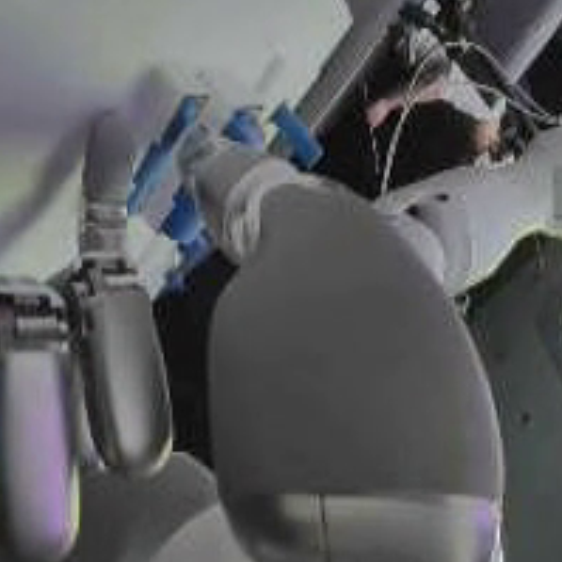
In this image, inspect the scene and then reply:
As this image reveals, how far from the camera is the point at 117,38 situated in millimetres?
87

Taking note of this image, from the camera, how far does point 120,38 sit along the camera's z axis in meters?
0.088

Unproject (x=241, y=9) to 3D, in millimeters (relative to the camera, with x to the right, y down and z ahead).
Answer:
(-12, -86, 136)

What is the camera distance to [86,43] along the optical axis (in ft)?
0.255

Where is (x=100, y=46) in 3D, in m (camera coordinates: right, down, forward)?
(-0.045, -0.049, 0.083)

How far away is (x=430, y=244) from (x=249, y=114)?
29.1 centimetres

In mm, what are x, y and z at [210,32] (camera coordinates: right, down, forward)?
(-23, -74, 128)

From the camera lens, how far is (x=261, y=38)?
0.173m

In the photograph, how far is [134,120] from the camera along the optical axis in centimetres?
12.0

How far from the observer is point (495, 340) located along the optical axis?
2815 mm

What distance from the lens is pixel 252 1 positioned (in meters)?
0.140

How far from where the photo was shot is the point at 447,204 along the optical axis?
0.423m

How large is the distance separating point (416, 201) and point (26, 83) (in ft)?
1.381

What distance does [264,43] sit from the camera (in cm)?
18.1
